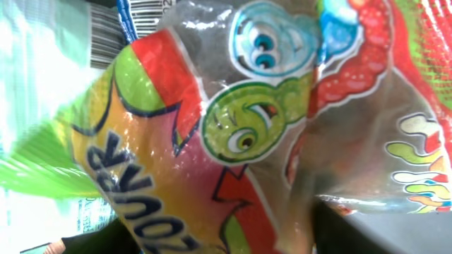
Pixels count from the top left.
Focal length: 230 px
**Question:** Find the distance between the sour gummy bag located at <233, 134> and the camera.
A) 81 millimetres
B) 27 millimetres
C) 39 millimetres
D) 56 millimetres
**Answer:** D

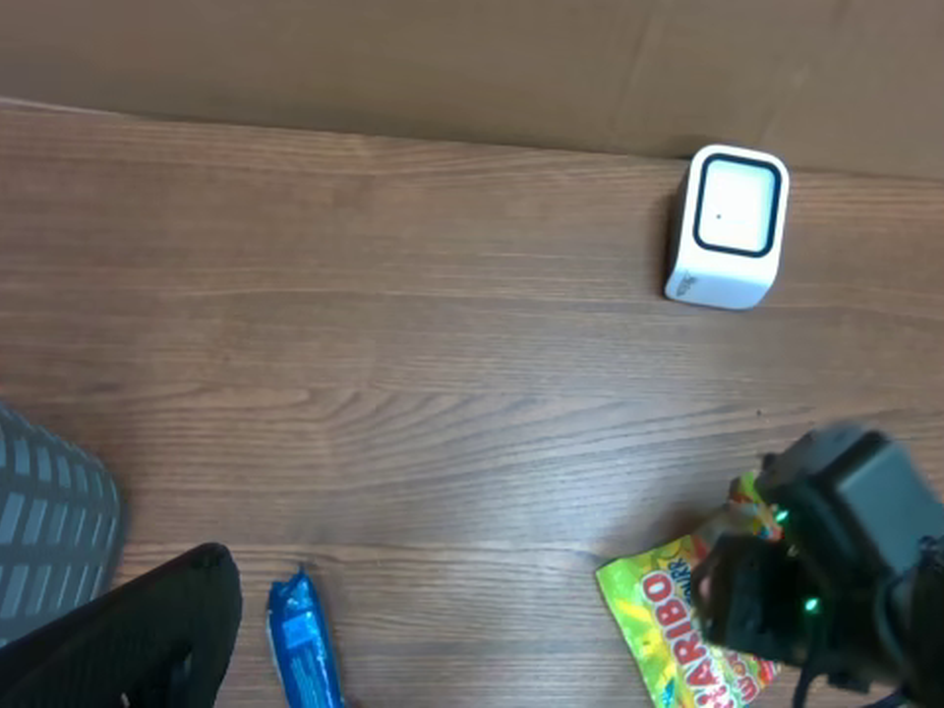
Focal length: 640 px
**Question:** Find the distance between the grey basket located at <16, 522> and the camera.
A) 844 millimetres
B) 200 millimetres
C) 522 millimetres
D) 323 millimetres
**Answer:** D

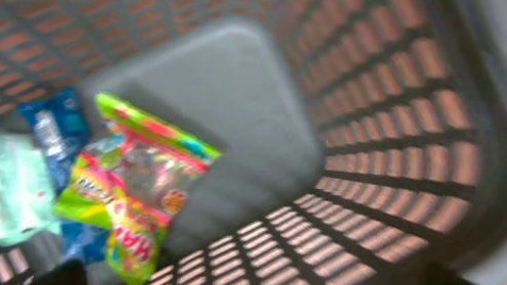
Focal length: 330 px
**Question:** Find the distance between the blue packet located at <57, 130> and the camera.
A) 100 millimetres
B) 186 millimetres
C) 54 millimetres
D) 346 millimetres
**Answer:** D

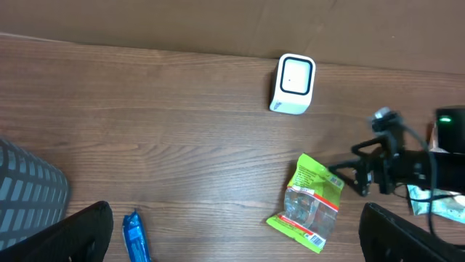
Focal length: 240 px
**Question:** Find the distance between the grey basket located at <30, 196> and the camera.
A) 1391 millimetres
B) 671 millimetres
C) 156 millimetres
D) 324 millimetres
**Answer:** D

